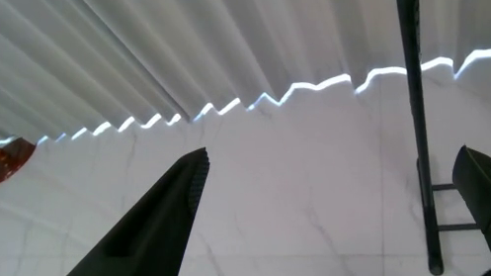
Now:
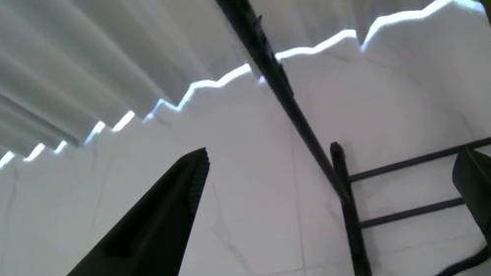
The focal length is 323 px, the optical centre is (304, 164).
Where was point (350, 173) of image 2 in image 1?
[433, 183]
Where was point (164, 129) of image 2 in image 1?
[265, 119]
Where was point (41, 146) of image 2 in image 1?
[158, 117]
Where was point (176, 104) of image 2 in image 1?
[278, 99]
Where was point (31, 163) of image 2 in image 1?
[147, 130]
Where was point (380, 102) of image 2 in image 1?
[468, 126]
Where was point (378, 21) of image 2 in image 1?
[474, 53]
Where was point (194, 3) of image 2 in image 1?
[318, 19]
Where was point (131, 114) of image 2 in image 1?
[237, 101]
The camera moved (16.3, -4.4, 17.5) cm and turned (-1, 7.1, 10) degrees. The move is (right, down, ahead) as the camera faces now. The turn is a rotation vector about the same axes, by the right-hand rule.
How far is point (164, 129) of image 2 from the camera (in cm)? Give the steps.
Match in image 1: (265, 119)
Lens distortion: small
With the camera's turn undone = (265, 119) rotated by (1, -7.1, -10) degrees = (216, 123)
Shift in x = 216 - 164 = 52 px
Pixels from centre = 216 - 304 = -88 px
Depth = (focal length * move right - pixels from centre * move ahead) / shift = (323 * 16.3 - (-88) * 17.5) / 52 = (5264.9 - (-1540)) / 52 = 6804.9 / 52 = 130.9 cm
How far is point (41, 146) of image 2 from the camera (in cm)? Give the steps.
Match in image 1: (158, 117)
Lens distortion: small
With the camera's turn undone = (158, 117) rotated by (1, -7.1, -10) degrees = (99, 139)
Shift in x = 99 - 41 = 58 px
Pixels from centre = 99 - 304 = -205 px
Depth = (focal length * move right - pixels from centre * move ahead) / shift = (323 * 16.3 - (-205) * 17.5) / 58 = (5264.9 - (-3587.5)) / 58 = 8852.4 / 58 = 152.6 cm
